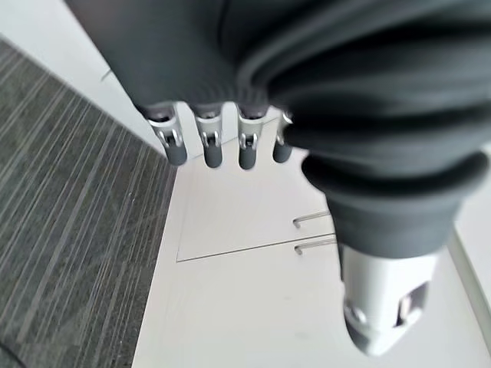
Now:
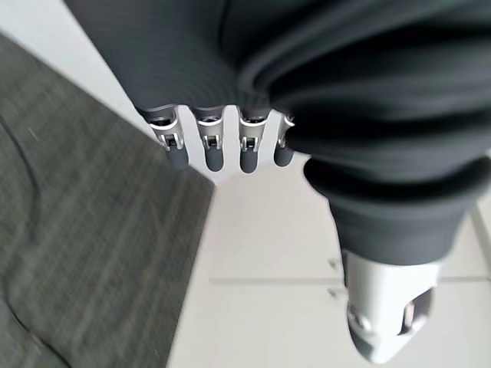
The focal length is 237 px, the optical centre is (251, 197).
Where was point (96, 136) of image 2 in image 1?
[39, 106]
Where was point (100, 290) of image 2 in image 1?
[51, 274]
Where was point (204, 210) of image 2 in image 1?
[167, 193]
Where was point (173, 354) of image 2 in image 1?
[139, 342]
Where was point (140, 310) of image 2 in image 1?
[99, 296]
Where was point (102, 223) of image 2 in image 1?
[49, 201]
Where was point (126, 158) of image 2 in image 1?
[75, 133]
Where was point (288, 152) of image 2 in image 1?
on the gripper
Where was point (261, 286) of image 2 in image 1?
[231, 258]
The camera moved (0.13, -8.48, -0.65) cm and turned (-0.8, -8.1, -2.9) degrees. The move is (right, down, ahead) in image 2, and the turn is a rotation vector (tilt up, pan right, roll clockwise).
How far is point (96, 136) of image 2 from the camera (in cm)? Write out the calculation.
In image 1: (39, 106)
Lens distortion: small
Corrected for the turn = (39, 106) rotated by (0.8, 8.1, 2.9) degrees = (96, 103)
Shift in y = 103 - 136 = -33 px
Pixels from centre = 103 - 197 = -94 px
Depth = (focal length * move down - pixels from centre * move ahead) / shift = (237 * (-8.48) - (-94) * (-0.65)) / (-33) = (-2009.76 - 61.1) / (-33) = -2070.86 / (-33) = 62.8 cm
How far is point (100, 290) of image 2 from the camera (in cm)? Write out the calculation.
In image 1: (51, 274)
Lens distortion: small
Corrected for the turn = (51, 274) rotated by (0.8, 8.1, 2.9) degrees = (100, 255)
Shift in y = 255 - 290 = -35 px
Pixels from centre = 255 - 197 = 58 px
Depth = (focal length * move down - pixels from centre * move ahead) / shift = (237 * (-8.48) - 58 * (-0.65)) / (-35) = (-2009.76 - (-37.7)) / (-35) = -1972.06 / (-35) = 56.3 cm
